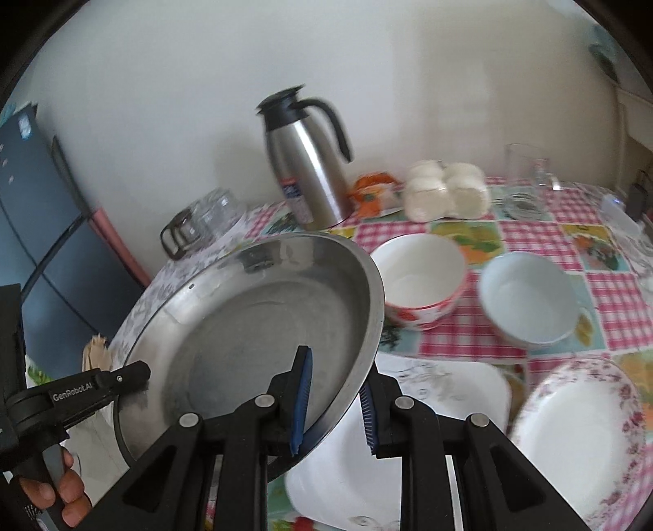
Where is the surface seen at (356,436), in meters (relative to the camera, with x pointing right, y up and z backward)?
(0.023, -0.137, -0.202)

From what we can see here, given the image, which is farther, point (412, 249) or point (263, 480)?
point (412, 249)

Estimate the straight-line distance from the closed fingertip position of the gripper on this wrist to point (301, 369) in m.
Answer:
0.036

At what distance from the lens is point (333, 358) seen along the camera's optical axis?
0.151 m

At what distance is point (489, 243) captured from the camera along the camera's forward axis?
308 mm

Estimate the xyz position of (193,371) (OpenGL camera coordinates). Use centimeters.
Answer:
(-11.7, -7.1, -18.2)

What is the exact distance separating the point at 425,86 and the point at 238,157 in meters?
0.525

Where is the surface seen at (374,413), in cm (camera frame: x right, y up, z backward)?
(1.5, -4.2, -7.6)

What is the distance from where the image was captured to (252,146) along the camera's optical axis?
583 millimetres

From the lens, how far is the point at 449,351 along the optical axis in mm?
235

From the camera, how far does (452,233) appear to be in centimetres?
34.9

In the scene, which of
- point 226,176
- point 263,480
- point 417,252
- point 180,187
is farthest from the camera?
point 180,187

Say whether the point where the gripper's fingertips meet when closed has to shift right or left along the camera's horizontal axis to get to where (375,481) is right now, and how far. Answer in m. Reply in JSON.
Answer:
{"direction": "right", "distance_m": 0.037}

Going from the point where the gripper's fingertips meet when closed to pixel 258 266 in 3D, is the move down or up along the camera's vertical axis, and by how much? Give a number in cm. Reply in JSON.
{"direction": "up", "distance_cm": 5.7}

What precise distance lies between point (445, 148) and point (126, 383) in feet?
2.150

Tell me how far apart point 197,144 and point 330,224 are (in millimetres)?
540

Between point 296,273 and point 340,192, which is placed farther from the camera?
point 340,192

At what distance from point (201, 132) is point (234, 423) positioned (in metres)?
0.798

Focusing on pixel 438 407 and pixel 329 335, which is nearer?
pixel 329 335

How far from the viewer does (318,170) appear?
40.4 centimetres

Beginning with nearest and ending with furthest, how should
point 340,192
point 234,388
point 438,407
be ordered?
point 234,388 < point 438,407 < point 340,192

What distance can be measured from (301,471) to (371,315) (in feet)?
0.528

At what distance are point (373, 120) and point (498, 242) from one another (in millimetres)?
376

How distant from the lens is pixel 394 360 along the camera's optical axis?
22.4cm

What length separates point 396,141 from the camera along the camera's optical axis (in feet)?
1.589

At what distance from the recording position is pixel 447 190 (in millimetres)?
336

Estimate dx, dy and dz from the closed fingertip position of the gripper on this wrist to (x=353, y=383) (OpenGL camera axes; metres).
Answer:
(0.008, -0.001, 0.035)
